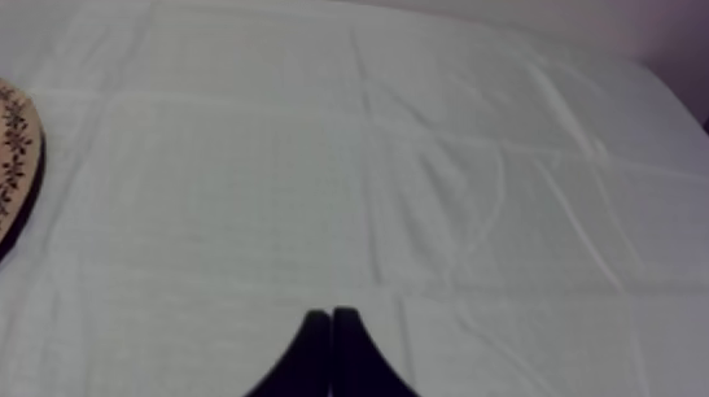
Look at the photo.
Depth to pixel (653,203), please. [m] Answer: 0.460 metres
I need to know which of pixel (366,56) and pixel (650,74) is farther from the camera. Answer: pixel (650,74)
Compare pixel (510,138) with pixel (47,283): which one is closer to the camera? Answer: pixel (47,283)
